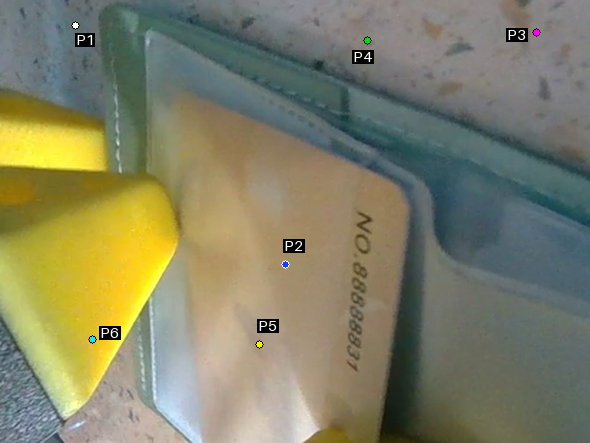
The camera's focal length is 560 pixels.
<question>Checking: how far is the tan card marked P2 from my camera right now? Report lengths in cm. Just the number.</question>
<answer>8.7</answer>
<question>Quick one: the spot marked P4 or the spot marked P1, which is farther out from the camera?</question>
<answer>spot marked P1</answer>
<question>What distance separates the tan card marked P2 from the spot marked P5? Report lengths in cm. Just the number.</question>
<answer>2.0</answer>
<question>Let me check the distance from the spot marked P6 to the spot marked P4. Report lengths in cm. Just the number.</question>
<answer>6.2</answer>
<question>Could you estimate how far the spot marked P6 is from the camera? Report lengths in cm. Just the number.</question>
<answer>9.2</answer>
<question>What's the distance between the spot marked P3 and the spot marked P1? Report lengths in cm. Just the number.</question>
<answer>11.5</answer>
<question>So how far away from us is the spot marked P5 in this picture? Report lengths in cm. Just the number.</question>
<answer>9.9</answer>
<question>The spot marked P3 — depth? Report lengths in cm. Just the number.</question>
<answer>6.1</answer>
